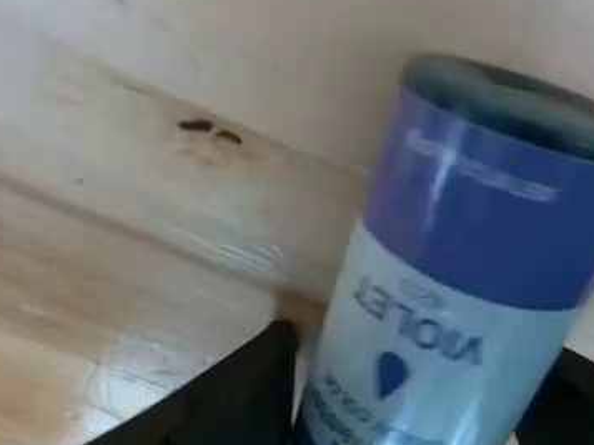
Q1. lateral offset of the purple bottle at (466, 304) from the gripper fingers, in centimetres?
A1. To line the gripper up with the purple bottle at (466, 304), it needs to move 0.4 cm to the right.

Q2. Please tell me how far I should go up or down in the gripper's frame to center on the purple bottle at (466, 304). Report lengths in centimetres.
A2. For the arm to point straight at the purple bottle at (466, 304), its up/down shift in the gripper's own frame is 2.6 cm up.

